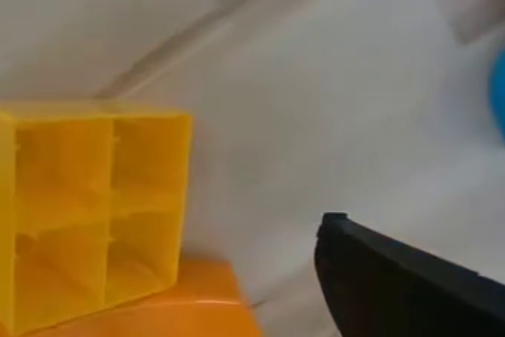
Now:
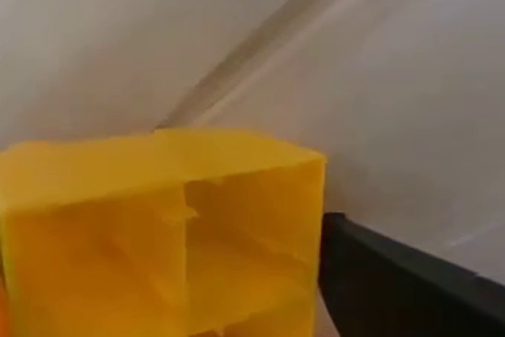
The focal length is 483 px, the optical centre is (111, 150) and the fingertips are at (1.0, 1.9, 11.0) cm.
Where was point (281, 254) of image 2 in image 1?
[162, 177]
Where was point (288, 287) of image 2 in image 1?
[168, 197]
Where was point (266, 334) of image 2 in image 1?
[155, 231]
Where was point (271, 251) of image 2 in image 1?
[155, 176]
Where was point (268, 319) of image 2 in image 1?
[156, 219]
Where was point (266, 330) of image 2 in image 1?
[155, 228]
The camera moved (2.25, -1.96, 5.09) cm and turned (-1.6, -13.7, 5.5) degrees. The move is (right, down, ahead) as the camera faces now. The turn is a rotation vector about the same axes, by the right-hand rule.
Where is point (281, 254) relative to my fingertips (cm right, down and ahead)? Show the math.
Match in image 1: (162, 177)
Lens distortion: small
Without the rotation = (162, 177) rotated by (1.6, 13.7, -5.5) degrees = (286, 154)
Shift in y = 154 - 254 = -100 px
Pixels from centre = 154 - 150 = 4 px
Depth = (focal length * move down - pixels from centre * move ahead) / shift = (483 * (-1.96) - 4 * 5.09) / (-100) = (-946.68 - 20.36) / (-100) = -967.04 / (-100) = 9.7 cm
Right of the camera = (x - centre x) * depth / focal length = (281 - 111) * 9.7 / 483 = 3.4 cm
Down from the camera = (y - centre y) * depth / focal length = (254 - 150) * 9.7 / 483 = 2.1 cm
Offset = (right, down, depth) - fingertips = (3.4, 2.1, 9.7) - (1.0, 1.9, 11.0) = (2.4, 0.2, -1.3) cm
Between the fingers? maybe
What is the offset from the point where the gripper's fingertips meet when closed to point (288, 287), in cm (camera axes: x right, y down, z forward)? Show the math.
Match in image 1: (168, 197)
Lens distortion: small
Without the rotation = (168, 197) rotated by (1.6, 13.7, -5.5) degrees = (294, 174)
Shift in y = 174 - 287 = -113 px
Pixels from centre = 174 - 150 = 24 px
Depth = (focal length * move down - pixels from centre * move ahead) / shift = (483 * (-1.96) - 24 * 5.09) / (-113) = (-946.68 - 122.16) / (-113) = -1068.84 / (-113) = 9.5 cm
Right of the camera = (x - centre x) * depth / focal length = (288 - 111) * 9.5 / 483 = 3.5 cm
Down from the camera = (y - centre y) * depth / focal length = (287 - 150) * 9.5 / 483 = 2.7 cm
Offset = (right, down, depth) - fingertips = (3.5, 2.7, 9.5) - (1.0, 1.9, 11.0) = (2.5, 0.8, -1.5) cm
Between the fingers? maybe
